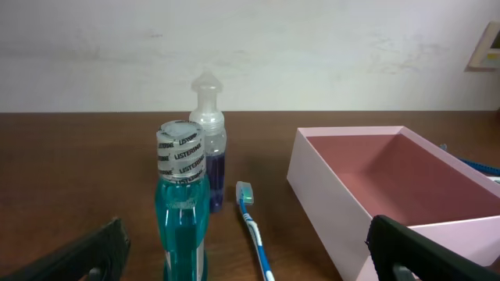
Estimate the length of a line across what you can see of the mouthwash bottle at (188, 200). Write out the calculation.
True span ~ 3.6 cm
Edges: (155, 200), (208, 200)
Apparent span = 208 - 155 = 53 px
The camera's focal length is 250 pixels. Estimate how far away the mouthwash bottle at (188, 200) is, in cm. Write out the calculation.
Distance from the camera = focal length * true span / apparent span = 250 * 3.6 / 53 = 17.0 cm
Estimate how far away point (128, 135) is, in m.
0.493
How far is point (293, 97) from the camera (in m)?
0.661
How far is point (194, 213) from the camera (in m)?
0.164
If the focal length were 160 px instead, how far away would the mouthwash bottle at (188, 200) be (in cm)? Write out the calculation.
Distance from the camera = focal length * true span / apparent span = 160 * 3.6 / 53 = 10.9 cm
